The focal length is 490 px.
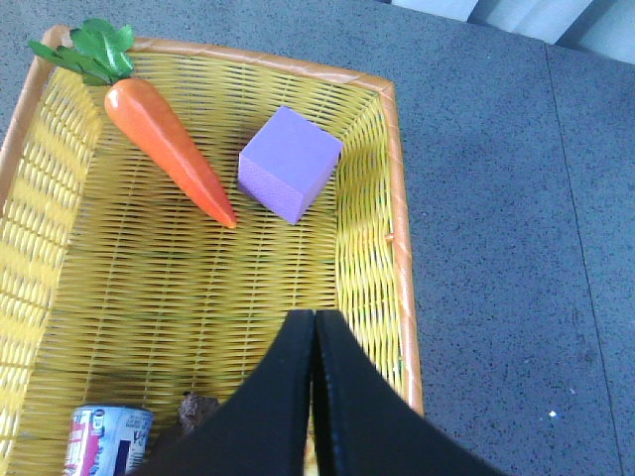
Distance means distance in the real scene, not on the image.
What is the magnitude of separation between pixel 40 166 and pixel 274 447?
1.144ft

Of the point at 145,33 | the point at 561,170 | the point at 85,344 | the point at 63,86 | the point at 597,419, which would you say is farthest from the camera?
the point at 561,170

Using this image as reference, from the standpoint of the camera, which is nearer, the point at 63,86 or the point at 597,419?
the point at 63,86

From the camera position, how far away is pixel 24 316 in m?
0.326

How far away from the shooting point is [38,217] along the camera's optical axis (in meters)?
0.342

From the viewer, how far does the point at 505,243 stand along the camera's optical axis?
47.1 cm

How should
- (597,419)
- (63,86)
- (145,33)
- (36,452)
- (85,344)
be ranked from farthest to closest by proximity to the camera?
(145,33) > (597,419) > (63,86) > (85,344) > (36,452)

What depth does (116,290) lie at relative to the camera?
14.41 inches

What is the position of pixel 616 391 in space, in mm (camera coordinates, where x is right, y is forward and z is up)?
(267, 435, -145)

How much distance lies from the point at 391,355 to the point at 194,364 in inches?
5.59

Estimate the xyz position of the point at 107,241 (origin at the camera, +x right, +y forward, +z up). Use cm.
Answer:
(-15.9, 37.8, -1.1)

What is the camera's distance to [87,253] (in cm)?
37.2

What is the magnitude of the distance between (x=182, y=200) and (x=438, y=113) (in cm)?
28.2

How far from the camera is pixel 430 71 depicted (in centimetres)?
53.7

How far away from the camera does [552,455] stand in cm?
39.9

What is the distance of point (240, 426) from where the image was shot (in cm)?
6.7

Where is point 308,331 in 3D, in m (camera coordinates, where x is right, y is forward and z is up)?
(-0.001, 0.099, -0.021)

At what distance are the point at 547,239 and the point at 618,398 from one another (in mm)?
152

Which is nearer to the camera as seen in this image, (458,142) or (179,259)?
(179,259)

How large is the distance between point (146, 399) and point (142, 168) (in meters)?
0.182

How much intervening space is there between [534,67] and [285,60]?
328 millimetres

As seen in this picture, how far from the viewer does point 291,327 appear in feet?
0.330
